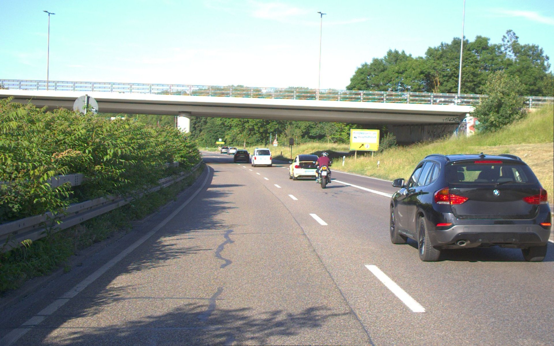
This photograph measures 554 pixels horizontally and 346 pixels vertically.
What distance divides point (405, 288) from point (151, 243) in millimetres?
6790

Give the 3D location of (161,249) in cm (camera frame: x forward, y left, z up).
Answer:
(1583, 182, -128)

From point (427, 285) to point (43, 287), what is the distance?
440cm

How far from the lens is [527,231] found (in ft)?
41.0

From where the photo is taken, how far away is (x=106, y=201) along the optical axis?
55.0 feet

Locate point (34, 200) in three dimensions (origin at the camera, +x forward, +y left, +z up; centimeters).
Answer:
(1069, 260, -34)

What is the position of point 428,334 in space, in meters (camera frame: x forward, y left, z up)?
(8.52, -1.33, -1.41)

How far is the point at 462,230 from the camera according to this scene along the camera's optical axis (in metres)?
12.6

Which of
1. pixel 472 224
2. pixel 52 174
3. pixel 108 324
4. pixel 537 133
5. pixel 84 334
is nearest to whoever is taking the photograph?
pixel 84 334

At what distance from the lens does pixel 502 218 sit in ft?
41.4

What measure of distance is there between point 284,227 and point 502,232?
8245 millimetres

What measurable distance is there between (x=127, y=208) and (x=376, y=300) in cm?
928

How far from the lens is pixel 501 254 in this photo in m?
13.2

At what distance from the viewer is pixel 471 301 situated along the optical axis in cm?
1046

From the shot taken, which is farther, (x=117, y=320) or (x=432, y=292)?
(x=432, y=292)

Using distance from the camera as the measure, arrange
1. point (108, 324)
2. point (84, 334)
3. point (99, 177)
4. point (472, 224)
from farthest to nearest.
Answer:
1. point (99, 177)
2. point (472, 224)
3. point (108, 324)
4. point (84, 334)

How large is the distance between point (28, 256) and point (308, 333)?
4441 millimetres

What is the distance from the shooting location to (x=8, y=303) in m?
9.64

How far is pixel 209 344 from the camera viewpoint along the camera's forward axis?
7934mm

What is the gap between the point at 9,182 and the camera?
10.4 meters

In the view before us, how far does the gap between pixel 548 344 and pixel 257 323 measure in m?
2.56

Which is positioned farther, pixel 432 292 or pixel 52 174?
pixel 52 174

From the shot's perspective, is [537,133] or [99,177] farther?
[537,133]
